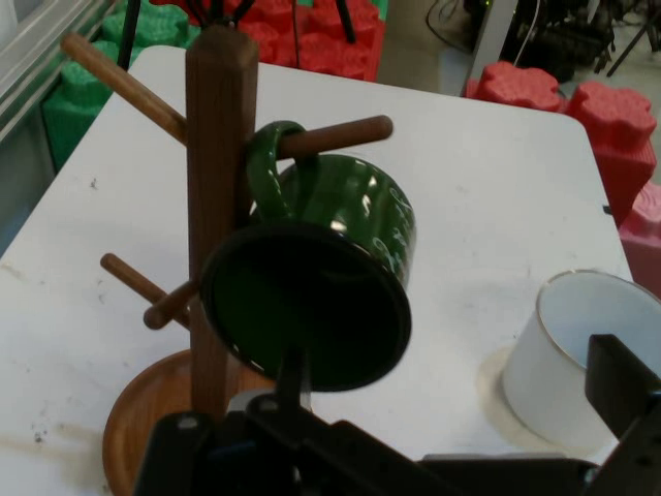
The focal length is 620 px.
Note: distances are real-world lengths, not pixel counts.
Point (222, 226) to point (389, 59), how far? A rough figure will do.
197 centimetres

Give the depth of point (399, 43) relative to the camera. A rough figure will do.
221 centimetres

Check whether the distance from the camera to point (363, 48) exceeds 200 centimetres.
no

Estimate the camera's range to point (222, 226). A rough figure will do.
28 centimetres

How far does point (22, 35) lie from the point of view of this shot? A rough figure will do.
82 centimetres

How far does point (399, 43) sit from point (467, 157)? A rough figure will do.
158 centimetres

